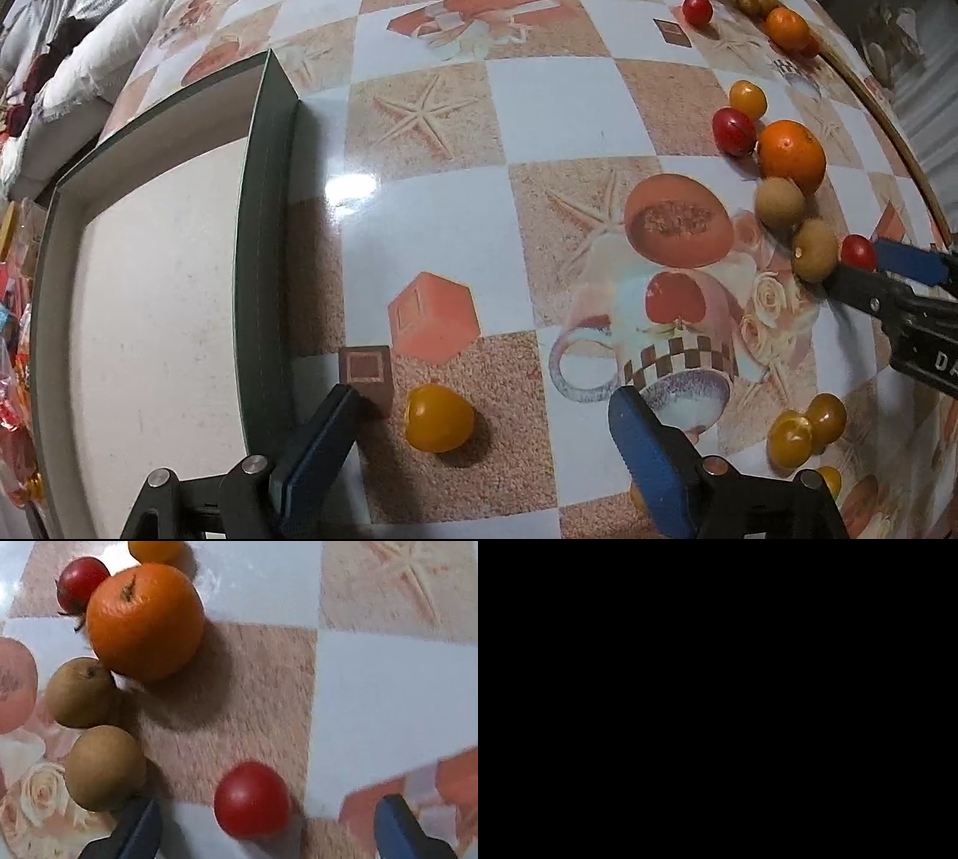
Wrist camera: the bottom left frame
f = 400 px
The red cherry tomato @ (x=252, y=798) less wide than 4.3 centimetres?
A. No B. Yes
B. Yes
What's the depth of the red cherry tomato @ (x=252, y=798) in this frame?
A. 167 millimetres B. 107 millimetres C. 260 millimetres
B. 107 millimetres
